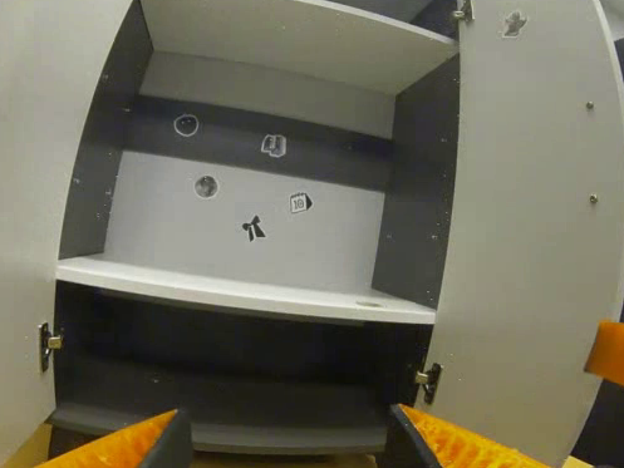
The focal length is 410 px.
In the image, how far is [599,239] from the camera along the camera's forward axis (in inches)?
10.05

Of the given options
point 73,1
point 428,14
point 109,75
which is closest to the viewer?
point 73,1

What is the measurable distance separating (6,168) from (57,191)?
0.110 m

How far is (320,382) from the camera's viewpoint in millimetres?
652

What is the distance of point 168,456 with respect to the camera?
112mm

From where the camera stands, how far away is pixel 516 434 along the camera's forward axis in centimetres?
28.8

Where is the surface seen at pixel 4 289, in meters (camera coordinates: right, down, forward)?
(-0.238, 0.049, 0.242)

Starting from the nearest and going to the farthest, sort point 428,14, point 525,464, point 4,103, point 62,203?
point 525,464 < point 4,103 < point 62,203 < point 428,14

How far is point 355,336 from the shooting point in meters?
0.691

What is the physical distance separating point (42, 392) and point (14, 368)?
3.21 inches

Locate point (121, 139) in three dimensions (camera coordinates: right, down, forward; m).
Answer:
(-0.307, -0.174, 0.580)

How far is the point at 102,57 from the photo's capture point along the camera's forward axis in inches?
14.05

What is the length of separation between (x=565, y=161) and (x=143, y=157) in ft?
1.988

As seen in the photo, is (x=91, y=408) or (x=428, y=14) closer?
(x=91, y=408)

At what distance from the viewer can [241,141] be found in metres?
0.658

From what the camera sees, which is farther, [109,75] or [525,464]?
[109,75]

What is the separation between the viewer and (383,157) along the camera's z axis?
717 millimetres

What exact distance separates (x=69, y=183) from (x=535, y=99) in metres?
0.486

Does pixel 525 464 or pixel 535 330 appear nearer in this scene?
pixel 525 464

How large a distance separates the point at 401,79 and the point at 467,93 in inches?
8.66

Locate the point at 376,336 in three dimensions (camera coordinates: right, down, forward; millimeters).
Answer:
(105, 189, 627)

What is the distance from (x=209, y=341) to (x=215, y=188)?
0.964 feet

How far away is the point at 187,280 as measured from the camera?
471 mm
